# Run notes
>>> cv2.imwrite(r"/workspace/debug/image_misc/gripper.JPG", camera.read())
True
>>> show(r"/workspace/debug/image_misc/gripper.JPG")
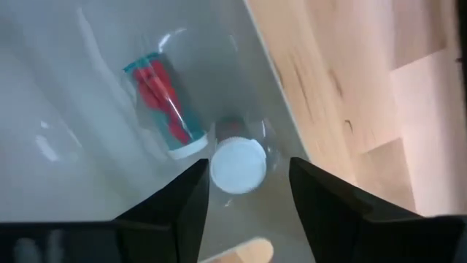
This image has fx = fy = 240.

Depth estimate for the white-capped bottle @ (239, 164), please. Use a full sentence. The camera sees the white-capped bottle @ (239, 164) at a depth of 10.8 centimetres.
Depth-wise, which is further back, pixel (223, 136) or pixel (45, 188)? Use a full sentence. In this photo, of pixel (223, 136) and pixel (45, 188), the more distant one is pixel (45, 188).
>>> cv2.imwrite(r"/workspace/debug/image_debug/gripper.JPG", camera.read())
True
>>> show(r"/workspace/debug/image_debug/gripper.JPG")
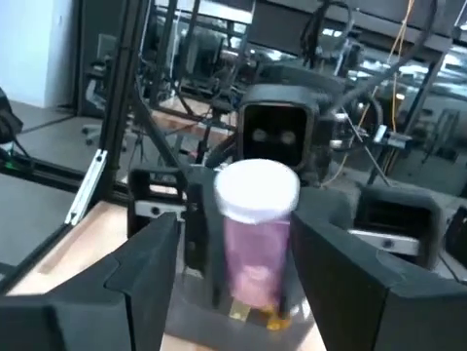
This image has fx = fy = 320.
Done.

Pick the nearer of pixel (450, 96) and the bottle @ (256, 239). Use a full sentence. Depth-wise, of pixel (450, 96) and the bottle @ (256, 239), the nearer is the bottle @ (256, 239).
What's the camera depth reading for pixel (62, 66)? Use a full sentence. Pixel (62, 66) sits 399.0 centimetres from the camera.
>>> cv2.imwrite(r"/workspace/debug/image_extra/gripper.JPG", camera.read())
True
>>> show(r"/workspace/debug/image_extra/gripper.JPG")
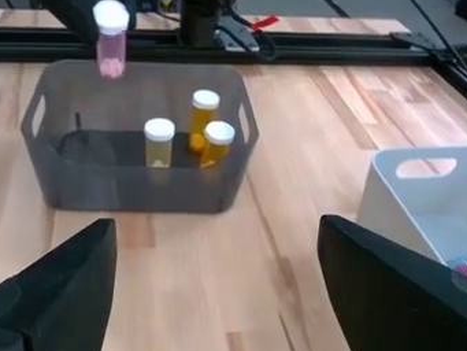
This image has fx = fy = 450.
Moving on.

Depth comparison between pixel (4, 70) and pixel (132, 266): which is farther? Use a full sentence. When pixel (4, 70) and pixel (132, 266) are compared by camera distance, the farther is pixel (4, 70).
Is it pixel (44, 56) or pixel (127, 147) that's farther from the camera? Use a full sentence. Of pixel (44, 56) and pixel (127, 147), the one sitting further away is pixel (44, 56).
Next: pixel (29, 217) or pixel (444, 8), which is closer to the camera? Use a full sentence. Of pixel (29, 217) and pixel (444, 8), the lower depth value goes to pixel (29, 217).
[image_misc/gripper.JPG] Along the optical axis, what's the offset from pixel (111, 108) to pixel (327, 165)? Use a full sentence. Relative to pixel (111, 108), pixel (327, 165) is further back by 2.6 centimetres.
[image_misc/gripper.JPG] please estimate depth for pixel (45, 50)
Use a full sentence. The distance from the camera to pixel (45, 50) is 14.5 centimetres.
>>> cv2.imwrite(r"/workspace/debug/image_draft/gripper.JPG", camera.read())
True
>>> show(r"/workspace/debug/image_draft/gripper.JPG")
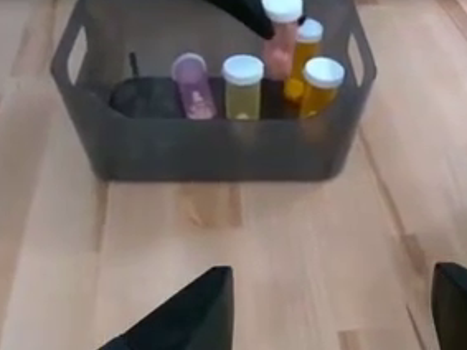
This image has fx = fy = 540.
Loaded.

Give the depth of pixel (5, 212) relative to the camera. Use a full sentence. Pixel (5, 212) lies at roughly 35.2 centimetres from the camera.
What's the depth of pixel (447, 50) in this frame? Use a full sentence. Along the camera's viewing axis, pixel (447, 50) is 49.3 centimetres out.
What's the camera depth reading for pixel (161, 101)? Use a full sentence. Along the camera's viewing axis, pixel (161, 101) is 43.3 centimetres out.
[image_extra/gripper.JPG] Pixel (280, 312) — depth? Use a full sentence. Along the camera's viewing axis, pixel (280, 312) is 34.0 centimetres out.
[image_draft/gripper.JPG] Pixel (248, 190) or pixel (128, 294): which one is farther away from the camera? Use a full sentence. Of pixel (248, 190) and pixel (128, 294), the one farther from the camera is pixel (248, 190).
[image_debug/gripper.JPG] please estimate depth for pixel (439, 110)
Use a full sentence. The range from the camera to pixel (439, 110) is 463.6 centimetres.
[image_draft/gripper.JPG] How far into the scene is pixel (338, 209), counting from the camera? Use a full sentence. The distance from the camera to pixel (338, 209) is 35.0 centimetres.
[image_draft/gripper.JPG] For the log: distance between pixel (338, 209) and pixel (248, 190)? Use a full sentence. Between pixel (338, 209) and pixel (248, 190), the distance is 6.2 centimetres.
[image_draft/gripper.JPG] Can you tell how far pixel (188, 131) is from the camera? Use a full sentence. Relative to the camera, pixel (188, 131) sits at a depth of 33.4 centimetres.
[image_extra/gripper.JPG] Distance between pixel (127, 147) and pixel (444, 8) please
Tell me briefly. Straight-line distance, pixel (127, 147) to pixel (444, 8): 365.6 centimetres.
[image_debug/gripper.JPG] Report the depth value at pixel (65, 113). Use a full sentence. The photo places pixel (65, 113) at a depth of 411.8 centimetres.
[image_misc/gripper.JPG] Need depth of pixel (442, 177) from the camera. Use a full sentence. Pixel (442, 177) appears at a camera distance of 19.7 centimetres.
